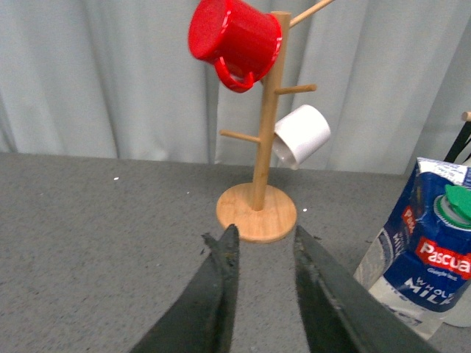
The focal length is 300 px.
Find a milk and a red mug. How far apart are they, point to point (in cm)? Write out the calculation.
Milk: pixel (427, 257), depth ≈ 22.1 cm
Red mug: pixel (234, 38), depth ≈ 26.7 cm
Offset in the image plane ≈ 23.9 cm
Depth offset = 26.7 - 22.1 = 4.6 cm
Straight-line distance = √(offset in the image plane² + depth offset²) = √(23.9² + 4.6²) = 24.3 cm
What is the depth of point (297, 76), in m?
0.485
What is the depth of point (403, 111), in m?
0.523
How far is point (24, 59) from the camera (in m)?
0.480
